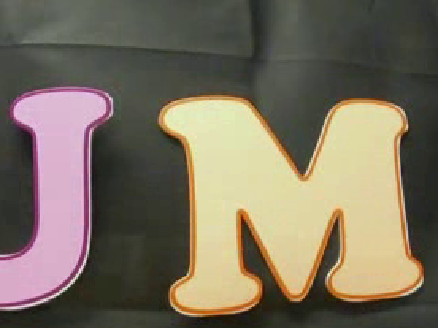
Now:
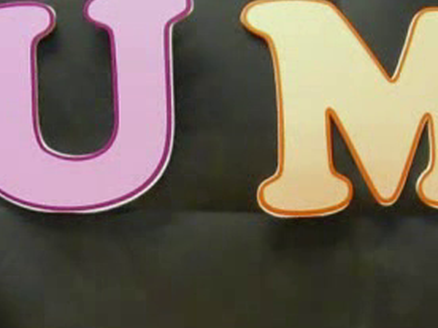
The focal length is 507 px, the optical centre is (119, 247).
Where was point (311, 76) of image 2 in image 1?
[224, 178]
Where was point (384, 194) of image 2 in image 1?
[294, 290]
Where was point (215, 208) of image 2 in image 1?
[129, 306]
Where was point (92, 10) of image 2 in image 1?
[17, 110]
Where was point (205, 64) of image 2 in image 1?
[125, 163]
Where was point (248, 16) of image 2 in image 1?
[165, 118]
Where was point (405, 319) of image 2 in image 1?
out of view
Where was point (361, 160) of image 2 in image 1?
[270, 259]
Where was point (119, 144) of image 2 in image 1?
[39, 246]
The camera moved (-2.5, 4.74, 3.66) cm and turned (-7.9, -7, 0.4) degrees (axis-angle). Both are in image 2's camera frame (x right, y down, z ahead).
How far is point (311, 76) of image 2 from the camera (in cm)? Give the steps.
Match in image 1: (224, 178)
Lens distortion: too large to triangulate
Depth by eye ~ 55.7 cm
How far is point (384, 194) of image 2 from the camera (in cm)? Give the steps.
Match in image 1: (294, 290)
Lens distortion: too large to triangulate
Depth by eye ~ 56.2 cm
